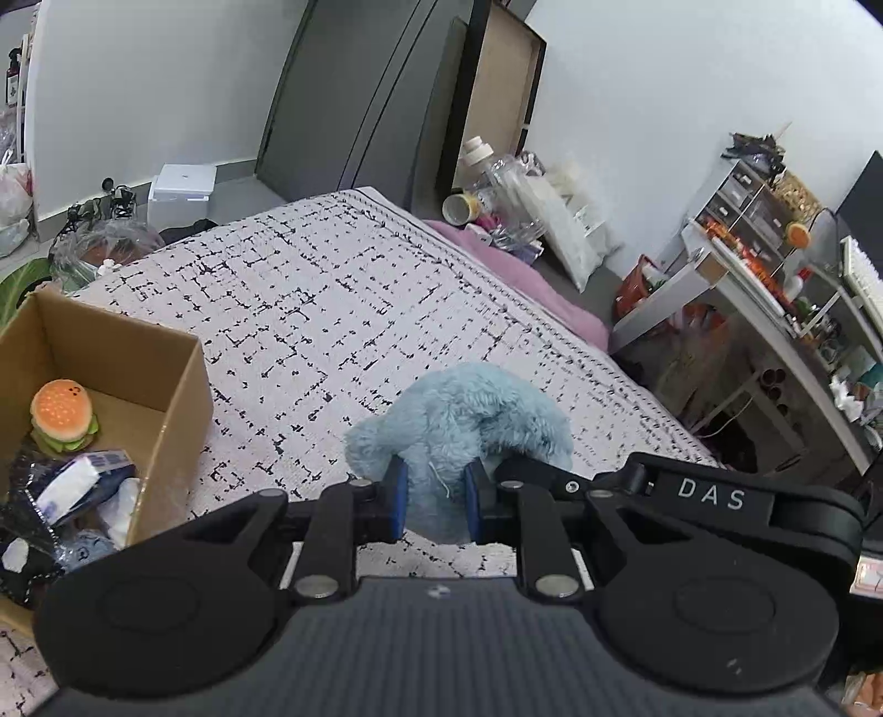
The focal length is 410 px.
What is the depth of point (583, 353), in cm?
53.9
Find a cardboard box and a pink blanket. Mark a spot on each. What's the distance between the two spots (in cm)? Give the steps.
Cardboard box: pixel (142, 374), depth: about 23.1 cm
Pink blanket: pixel (525, 277), depth: about 65.6 cm
Gap in the image plane: about 38.1 cm
Depth gap = 65.6 - 23.1 = 42.5 cm
Total distance = sqrt(gap in the image plane^2 + depth gap^2) = sqrt(38.1^2 + 42.5^2) = 57.1 cm
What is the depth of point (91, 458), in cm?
16.0
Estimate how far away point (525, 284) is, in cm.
64.5
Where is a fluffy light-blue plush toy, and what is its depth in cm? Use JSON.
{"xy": [467, 412], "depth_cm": 14.2}
